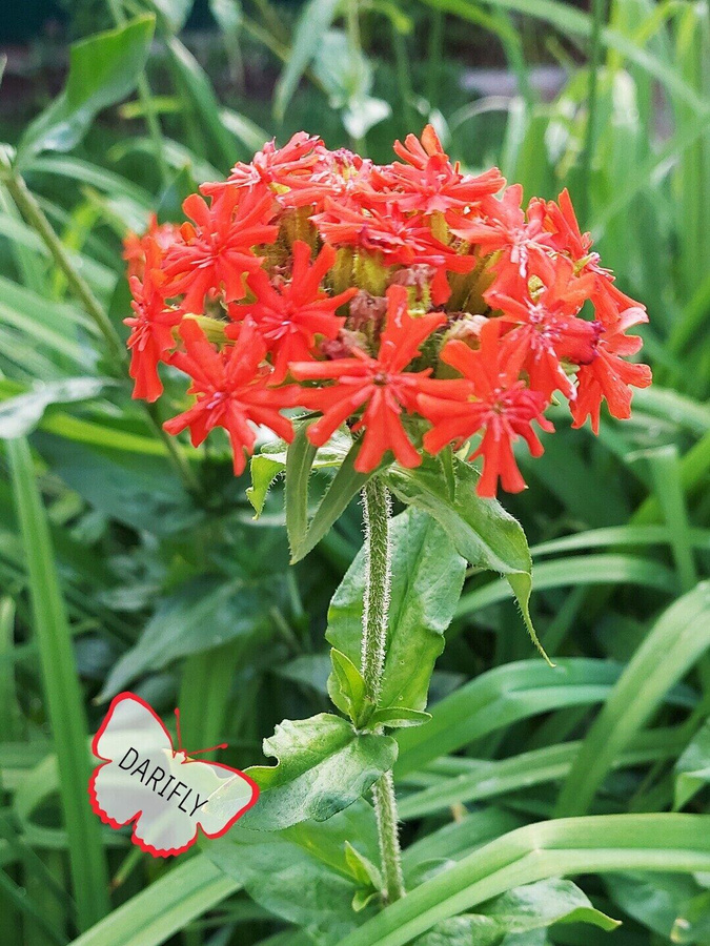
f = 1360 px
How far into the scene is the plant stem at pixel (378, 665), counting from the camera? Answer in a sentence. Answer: The z-distance from the camera to the plant stem at pixel (378, 665) is 252 millimeters.
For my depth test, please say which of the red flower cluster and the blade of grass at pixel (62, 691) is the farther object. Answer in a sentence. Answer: Of the red flower cluster and the blade of grass at pixel (62, 691), the more remote from the camera is the blade of grass.
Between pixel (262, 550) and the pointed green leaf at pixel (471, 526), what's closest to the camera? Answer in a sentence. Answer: Between pixel (262, 550) and the pointed green leaf at pixel (471, 526), the one more in the foreground is the pointed green leaf at pixel (471, 526).
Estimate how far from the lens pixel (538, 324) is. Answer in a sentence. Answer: From where the picture was taken, pixel (538, 324) is about 215 millimeters away.
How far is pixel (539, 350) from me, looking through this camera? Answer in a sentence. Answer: The camera sees pixel (539, 350) at a depth of 215 millimeters.
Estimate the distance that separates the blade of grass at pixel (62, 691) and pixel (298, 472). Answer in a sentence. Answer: The segment joining the blade of grass at pixel (62, 691) and pixel (298, 472) has a length of 140 millimeters.
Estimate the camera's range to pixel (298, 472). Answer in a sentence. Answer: From the viewpoint of this photo, pixel (298, 472) is 231 millimeters away.
